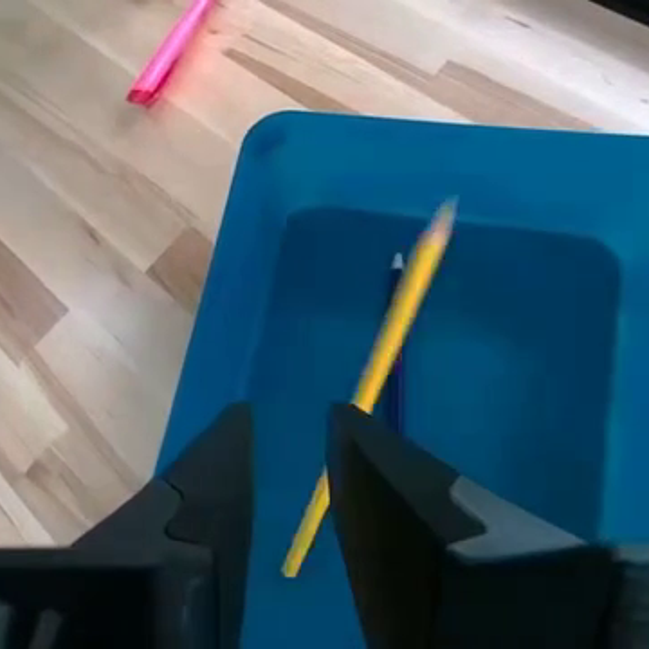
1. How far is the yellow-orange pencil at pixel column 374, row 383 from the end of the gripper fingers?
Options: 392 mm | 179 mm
179 mm
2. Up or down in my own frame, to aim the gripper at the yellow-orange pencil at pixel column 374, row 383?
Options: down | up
down
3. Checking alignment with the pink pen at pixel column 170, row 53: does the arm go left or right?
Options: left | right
left
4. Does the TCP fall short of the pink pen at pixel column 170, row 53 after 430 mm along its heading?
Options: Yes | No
No
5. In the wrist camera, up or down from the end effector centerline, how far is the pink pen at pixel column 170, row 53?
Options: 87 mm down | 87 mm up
87 mm up
